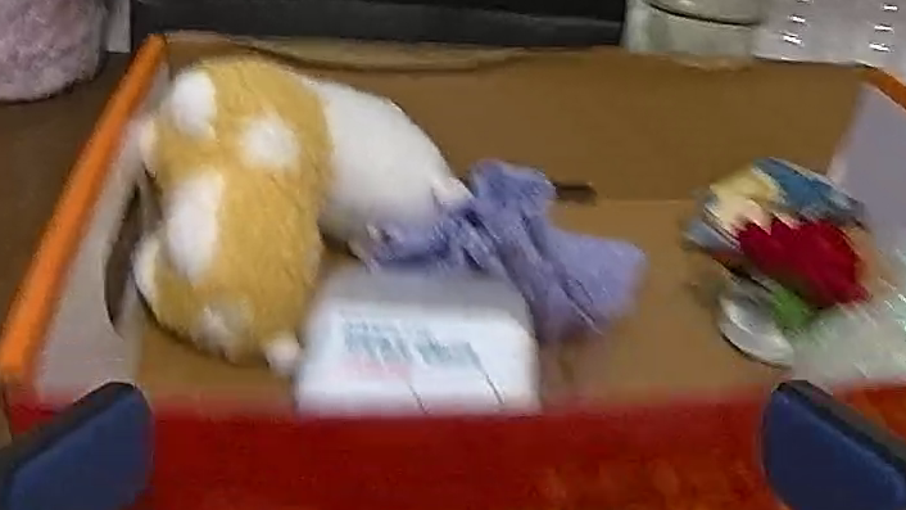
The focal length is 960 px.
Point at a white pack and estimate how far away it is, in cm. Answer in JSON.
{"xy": [420, 355], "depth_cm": 25.0}
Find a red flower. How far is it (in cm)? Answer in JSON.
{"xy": [805, 258], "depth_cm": 31.6}
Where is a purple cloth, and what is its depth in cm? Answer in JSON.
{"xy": [529, 258], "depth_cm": 28.6}
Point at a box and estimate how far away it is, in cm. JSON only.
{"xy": [465, 490], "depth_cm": 20.5}
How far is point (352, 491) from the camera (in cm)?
20.1
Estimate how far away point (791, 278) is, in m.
0.32
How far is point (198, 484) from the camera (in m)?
0.20
